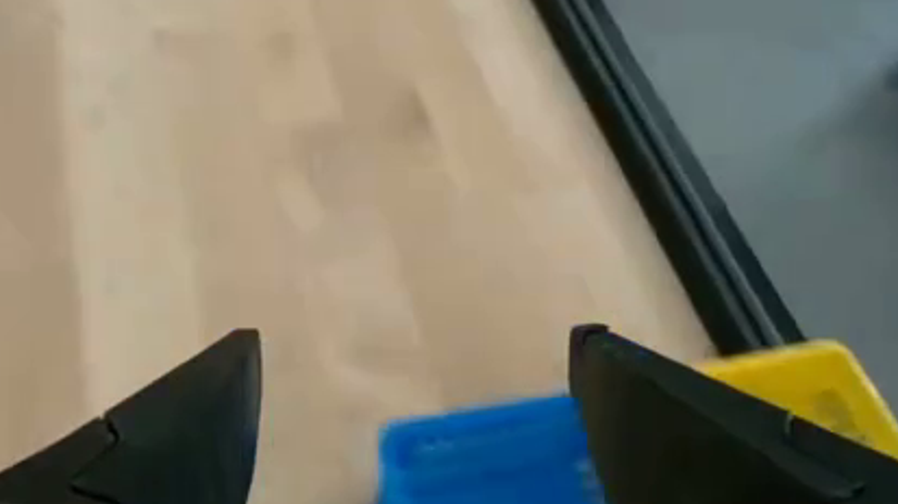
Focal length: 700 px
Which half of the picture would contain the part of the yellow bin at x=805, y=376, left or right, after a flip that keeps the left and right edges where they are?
Right.
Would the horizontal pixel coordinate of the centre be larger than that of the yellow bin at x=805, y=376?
No.
